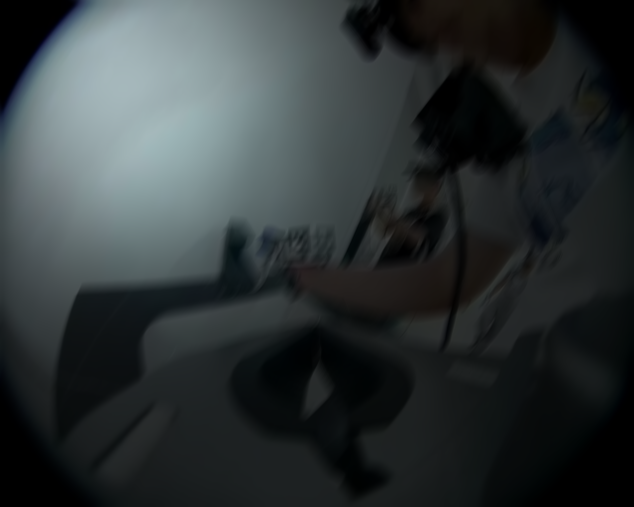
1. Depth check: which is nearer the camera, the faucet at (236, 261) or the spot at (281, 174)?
The faucet at (236, 261)
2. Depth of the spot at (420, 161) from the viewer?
1731 mm
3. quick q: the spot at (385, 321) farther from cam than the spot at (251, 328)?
Yep
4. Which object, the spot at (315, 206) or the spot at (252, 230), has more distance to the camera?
The spot at (315, 206)
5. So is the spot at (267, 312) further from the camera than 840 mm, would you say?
Nope
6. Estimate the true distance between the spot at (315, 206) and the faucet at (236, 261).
360 mm
